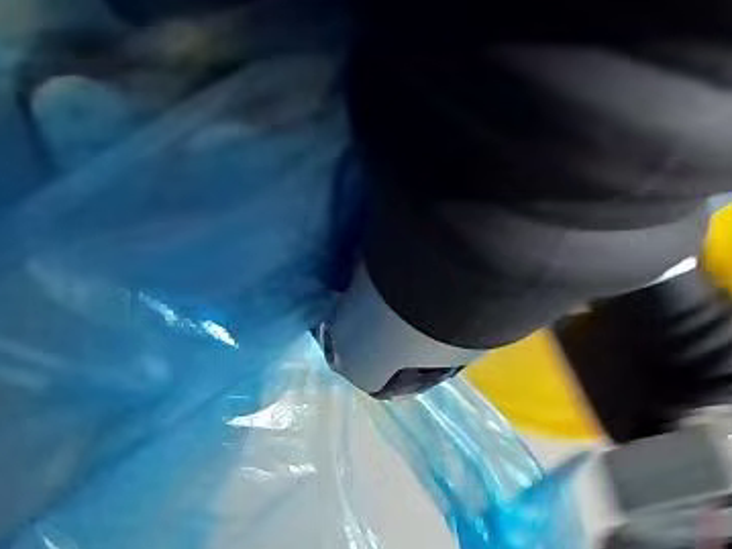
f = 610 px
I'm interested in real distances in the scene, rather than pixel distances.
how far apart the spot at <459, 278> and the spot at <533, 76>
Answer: 30 mm.
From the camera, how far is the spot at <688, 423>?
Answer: 174 mm.
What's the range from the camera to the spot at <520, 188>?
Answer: 63 mm.
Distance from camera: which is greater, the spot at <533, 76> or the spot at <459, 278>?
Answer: The spot at <459, 278>.
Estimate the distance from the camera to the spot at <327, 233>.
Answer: 117 mm.
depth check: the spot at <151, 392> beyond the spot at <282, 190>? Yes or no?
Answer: Yes.
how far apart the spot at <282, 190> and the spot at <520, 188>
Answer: 61 mm.
